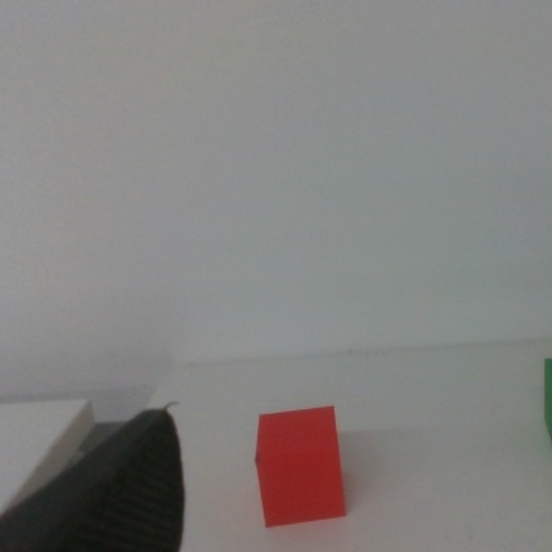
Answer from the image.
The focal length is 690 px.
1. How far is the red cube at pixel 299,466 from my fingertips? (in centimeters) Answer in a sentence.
The gap between the jaw tips and the red cube at pixel 299,466 is about 31.6 centimetres.
